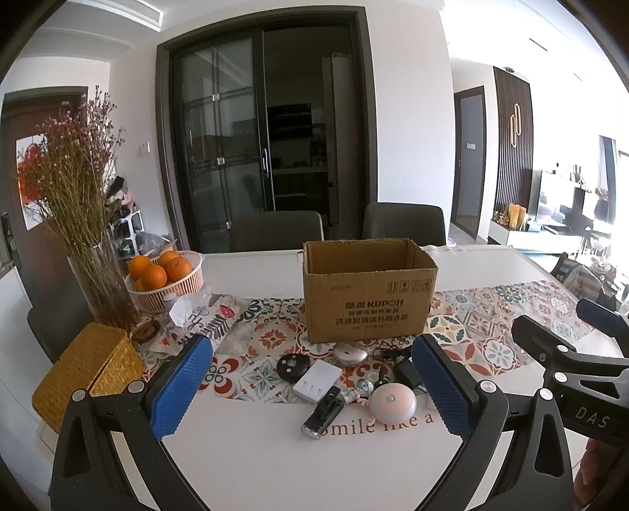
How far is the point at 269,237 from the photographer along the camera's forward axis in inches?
35.31

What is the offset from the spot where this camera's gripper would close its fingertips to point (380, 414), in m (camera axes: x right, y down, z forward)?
(0.097, 0.172, 0.153)

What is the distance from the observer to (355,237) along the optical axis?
1.934 meters

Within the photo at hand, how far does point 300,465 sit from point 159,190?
1.963 meters

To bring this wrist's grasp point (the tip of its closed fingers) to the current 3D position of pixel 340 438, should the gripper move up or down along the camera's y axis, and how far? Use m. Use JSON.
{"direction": "down", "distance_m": 0.205}

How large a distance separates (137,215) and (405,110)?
2.166 meters

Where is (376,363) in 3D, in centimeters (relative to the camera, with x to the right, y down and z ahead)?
(11.4, 17.2, 39.7)

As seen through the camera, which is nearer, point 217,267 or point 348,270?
point 348,270

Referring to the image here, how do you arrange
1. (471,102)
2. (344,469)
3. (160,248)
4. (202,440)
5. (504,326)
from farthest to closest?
(471,102) → (160,248) → (504,326) → (202,440) → (344,469)

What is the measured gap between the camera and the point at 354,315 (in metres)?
0.415

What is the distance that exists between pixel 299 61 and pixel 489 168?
2.456 metres

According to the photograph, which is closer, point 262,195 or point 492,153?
point 262,195

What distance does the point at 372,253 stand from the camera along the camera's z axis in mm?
514

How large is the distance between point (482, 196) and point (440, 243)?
2375mm

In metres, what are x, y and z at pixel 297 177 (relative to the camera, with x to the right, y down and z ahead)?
(-0.117, -0.710, 1.818)

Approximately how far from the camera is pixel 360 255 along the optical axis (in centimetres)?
51.7

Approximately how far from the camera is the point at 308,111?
1.519 m

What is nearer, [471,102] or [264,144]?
[264,144]

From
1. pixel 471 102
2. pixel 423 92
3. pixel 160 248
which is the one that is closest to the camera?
pixel 423 92

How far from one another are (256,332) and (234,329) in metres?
0.052

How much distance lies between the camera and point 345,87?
139.8 centimetres

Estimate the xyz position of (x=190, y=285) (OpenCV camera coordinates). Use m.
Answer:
(-0.324, 0.048, 0.588)

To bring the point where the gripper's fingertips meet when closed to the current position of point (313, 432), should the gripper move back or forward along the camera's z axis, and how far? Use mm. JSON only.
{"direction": "forward", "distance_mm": 141}

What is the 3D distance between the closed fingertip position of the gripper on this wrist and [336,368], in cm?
28.4

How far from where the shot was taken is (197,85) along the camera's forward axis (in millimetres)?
1272

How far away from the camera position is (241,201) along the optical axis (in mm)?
1718

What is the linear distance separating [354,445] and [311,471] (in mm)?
69
